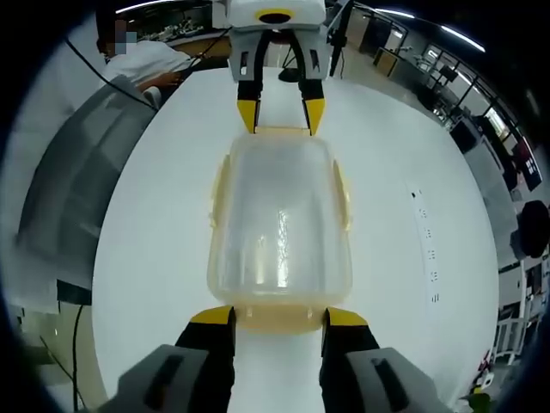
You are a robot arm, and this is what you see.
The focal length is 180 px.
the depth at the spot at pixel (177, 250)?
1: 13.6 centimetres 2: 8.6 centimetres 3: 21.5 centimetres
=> 3
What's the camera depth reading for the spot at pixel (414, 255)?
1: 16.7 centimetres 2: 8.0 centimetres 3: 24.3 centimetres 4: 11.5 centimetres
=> 3
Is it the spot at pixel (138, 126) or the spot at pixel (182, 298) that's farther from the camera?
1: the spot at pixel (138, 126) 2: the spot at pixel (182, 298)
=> 1
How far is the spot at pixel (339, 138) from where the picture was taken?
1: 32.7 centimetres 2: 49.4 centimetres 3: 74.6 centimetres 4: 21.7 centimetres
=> 1
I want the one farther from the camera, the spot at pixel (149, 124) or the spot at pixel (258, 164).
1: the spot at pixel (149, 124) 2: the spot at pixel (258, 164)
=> 1
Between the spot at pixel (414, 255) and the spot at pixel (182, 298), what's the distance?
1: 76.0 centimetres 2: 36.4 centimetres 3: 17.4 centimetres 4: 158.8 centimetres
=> 2
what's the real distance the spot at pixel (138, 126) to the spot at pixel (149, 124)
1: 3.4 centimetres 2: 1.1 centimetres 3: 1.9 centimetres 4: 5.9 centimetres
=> 1
